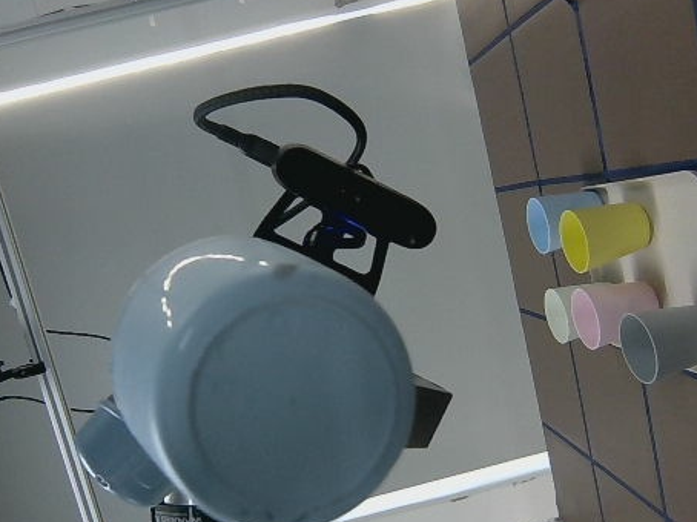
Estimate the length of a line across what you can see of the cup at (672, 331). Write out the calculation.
Real size ≈ 6.4 cm
Edge pixels: (669, 309), (678, 370)
Apparent size = √((678 − 669)² + (370 − 309)²) = 62 px
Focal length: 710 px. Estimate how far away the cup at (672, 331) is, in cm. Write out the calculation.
Depth = focal length × real size ÷ apparent size = 710 × 6.4 ÷ 62 = 73.3 cm
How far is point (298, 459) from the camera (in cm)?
21.8
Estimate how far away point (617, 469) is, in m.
1.115
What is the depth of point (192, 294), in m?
0.240
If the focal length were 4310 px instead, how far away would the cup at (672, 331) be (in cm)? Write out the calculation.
Depth = focal length × real size ÷ apparent size = 4310 × 6.4 ÷ 62 = 444.9 cm
